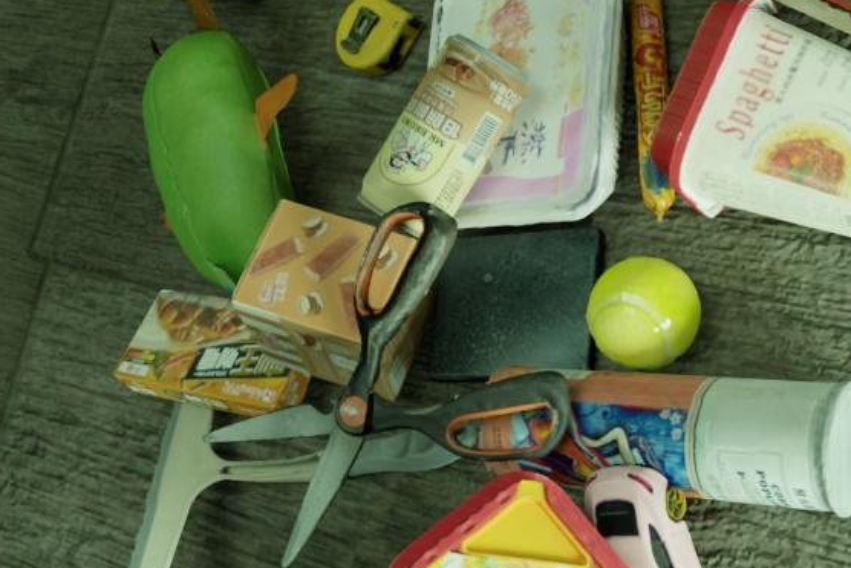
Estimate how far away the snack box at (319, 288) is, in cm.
88.7
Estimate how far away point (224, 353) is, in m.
0.96
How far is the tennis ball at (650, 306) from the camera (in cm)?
80.9
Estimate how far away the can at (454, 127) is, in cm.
84.5
